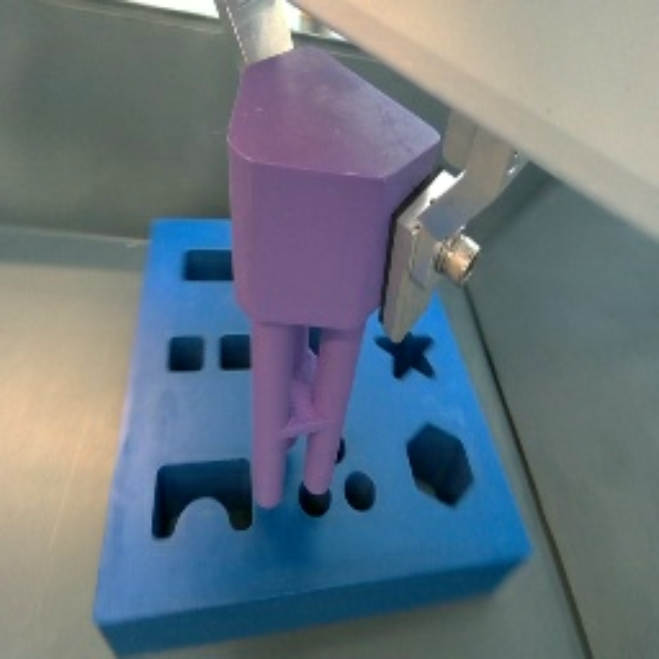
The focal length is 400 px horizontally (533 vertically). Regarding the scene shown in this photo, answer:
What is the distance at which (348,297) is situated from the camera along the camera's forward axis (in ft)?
0.398

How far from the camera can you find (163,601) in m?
0.186

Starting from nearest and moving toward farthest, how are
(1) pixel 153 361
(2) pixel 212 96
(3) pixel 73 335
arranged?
1. (1) pixel 153 361
2. (3) pixel 73 335
3. (2) pixel 212 96

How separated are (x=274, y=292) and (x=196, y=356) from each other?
17.4 centimetres

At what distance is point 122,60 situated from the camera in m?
0.323

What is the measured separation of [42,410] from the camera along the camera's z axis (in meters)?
0.280

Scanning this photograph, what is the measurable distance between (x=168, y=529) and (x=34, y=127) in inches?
11.17

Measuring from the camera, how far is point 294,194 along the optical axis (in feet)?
0.342

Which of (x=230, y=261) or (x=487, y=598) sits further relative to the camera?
(x=230, y=261)

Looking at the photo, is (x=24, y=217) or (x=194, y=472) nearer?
(x=194, y=472)

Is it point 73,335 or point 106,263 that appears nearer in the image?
point 73,335

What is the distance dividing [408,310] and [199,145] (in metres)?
0.294

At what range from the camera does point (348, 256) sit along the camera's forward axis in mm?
113

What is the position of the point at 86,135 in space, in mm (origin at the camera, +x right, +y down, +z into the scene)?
(-204, -126, 344)

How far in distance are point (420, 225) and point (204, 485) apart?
0.181 m

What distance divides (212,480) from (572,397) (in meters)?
0.270

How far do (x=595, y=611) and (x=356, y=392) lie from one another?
0.182 meters

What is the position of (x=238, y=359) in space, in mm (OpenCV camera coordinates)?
(-60, 16, 287)

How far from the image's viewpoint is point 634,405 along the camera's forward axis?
0.915 ft

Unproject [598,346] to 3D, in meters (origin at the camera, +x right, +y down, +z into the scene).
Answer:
(0.215, 0.010, 0.310)

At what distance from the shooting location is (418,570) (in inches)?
8.32

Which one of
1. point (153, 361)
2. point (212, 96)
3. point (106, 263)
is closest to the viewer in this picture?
point (153, 361)

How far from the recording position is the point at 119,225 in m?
0.381
